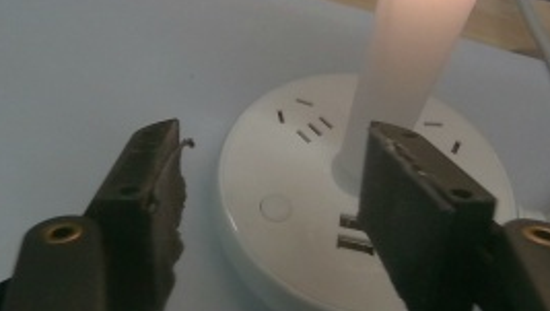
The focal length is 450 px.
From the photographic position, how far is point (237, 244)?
0.540 ft

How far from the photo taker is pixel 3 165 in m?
0.207

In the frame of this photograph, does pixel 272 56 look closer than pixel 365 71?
No

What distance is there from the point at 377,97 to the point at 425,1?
3.5cm

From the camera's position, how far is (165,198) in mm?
83

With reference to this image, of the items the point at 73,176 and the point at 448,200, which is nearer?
the point at 448,200

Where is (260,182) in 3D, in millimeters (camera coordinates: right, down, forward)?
(-6, 10, 177)

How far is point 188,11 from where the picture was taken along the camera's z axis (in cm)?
28.5

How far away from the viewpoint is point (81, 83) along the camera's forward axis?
0.793ft

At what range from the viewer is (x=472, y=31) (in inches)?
11.72

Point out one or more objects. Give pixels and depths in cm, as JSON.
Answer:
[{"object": "round button", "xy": [272, 206], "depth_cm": 17.1}]

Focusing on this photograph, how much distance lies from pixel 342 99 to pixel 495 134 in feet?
0.288

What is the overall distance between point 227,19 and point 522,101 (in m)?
0.174

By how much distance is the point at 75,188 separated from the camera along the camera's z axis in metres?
0.202

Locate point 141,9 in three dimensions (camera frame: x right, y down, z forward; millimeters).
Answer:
(-89, -97, 284)

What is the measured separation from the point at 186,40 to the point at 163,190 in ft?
0.671

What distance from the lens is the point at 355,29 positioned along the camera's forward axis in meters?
0.282

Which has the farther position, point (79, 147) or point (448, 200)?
point (79, 147)
